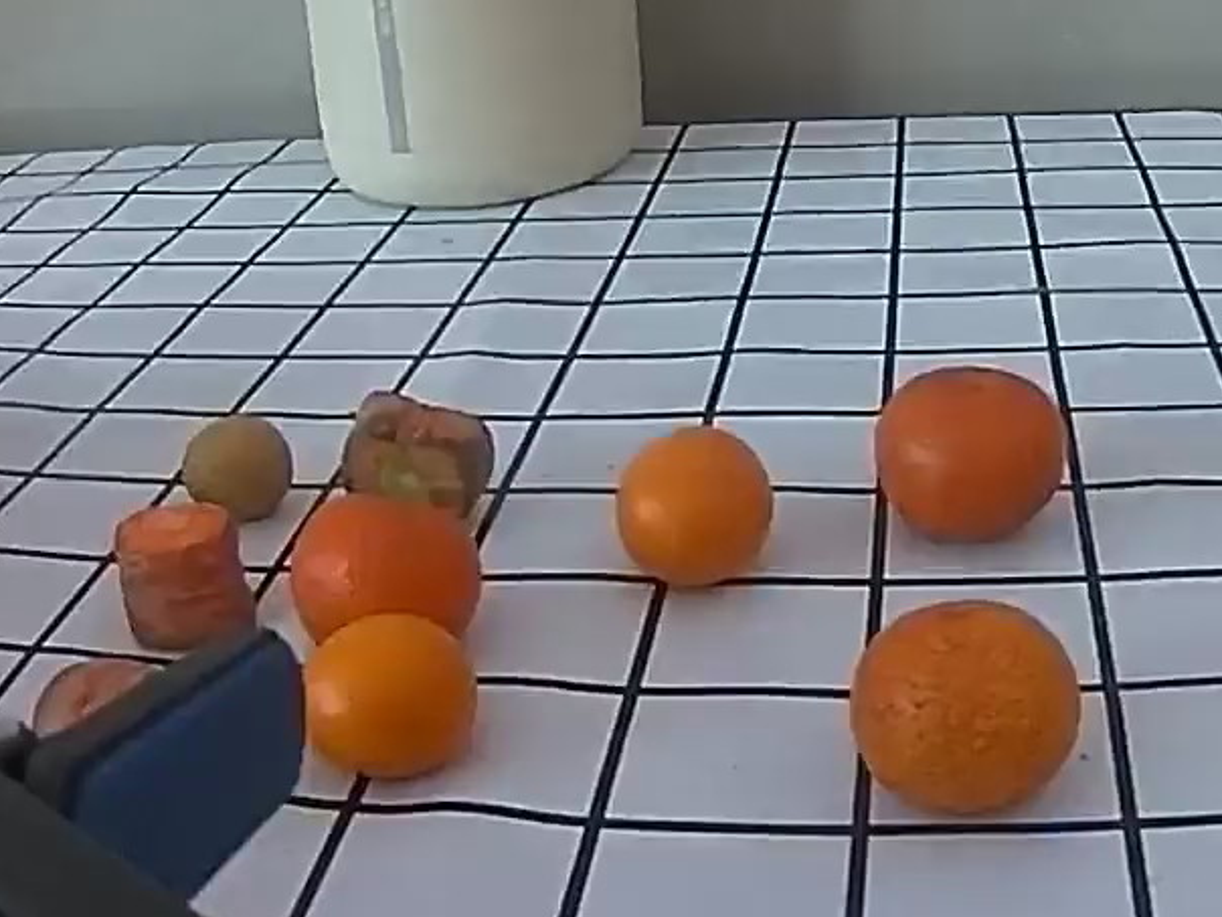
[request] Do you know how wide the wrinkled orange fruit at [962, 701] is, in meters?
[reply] around 0.039 meters
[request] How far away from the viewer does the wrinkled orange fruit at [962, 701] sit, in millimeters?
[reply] around 245 millimeters
